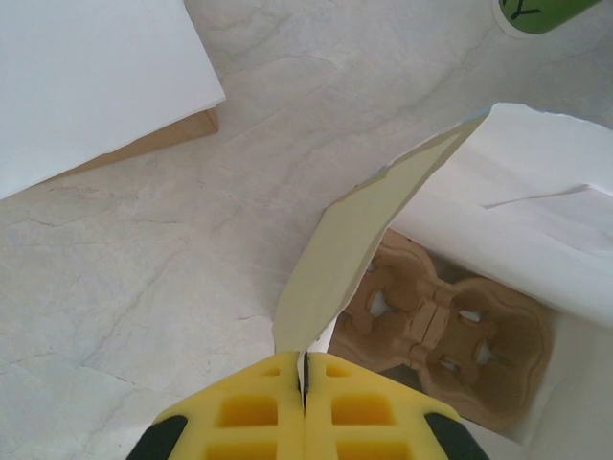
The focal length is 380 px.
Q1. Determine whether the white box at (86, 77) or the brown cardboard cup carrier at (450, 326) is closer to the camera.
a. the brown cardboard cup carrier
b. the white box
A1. b

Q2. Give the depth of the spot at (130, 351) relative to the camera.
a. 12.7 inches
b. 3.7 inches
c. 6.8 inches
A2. a

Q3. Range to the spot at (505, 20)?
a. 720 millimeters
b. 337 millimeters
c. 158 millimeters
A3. b

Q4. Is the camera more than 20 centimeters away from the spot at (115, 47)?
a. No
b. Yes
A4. b

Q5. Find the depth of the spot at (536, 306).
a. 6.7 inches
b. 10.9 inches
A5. b

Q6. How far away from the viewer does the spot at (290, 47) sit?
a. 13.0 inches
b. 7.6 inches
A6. a

